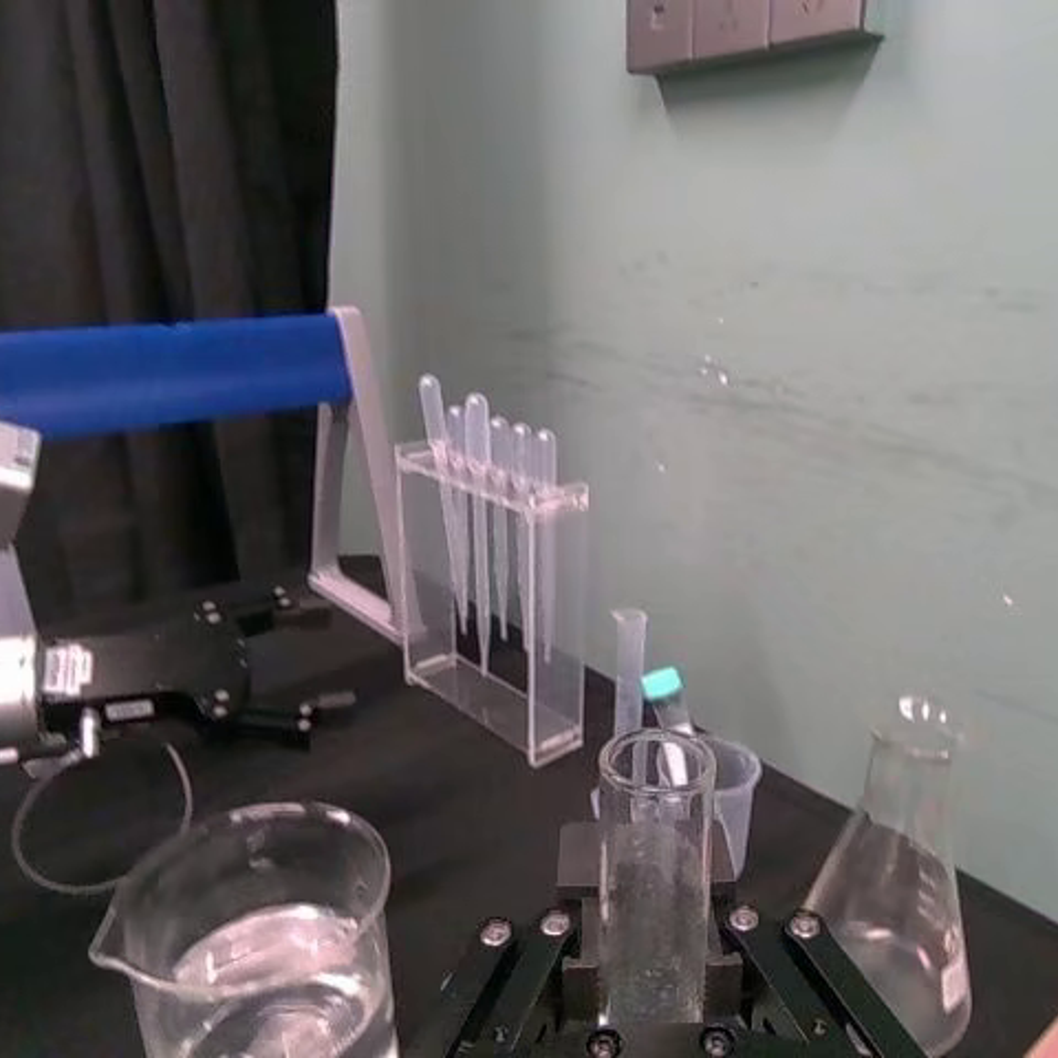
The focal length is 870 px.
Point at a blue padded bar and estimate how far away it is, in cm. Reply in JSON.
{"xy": [144, 375], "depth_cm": 60.8}
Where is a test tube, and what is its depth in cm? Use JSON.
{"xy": [657, 821], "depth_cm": 14.1}
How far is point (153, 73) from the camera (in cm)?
93.5
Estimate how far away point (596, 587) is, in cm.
113.8
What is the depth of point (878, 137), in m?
0.719
